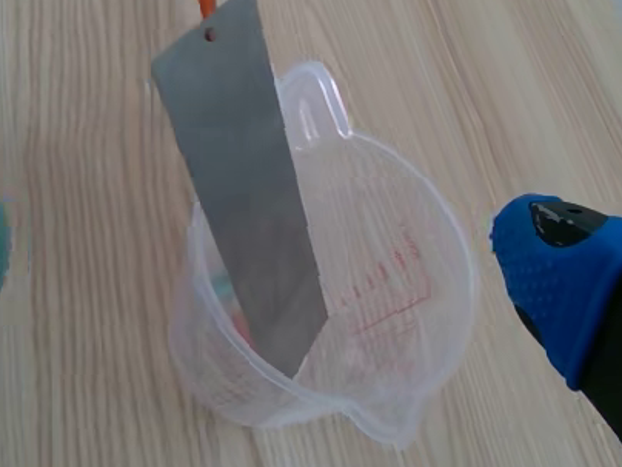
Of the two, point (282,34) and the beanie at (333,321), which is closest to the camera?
This photo doesn't show any beanie.
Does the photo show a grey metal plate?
yes
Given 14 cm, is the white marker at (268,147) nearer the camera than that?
I don't see any white marker in this image.
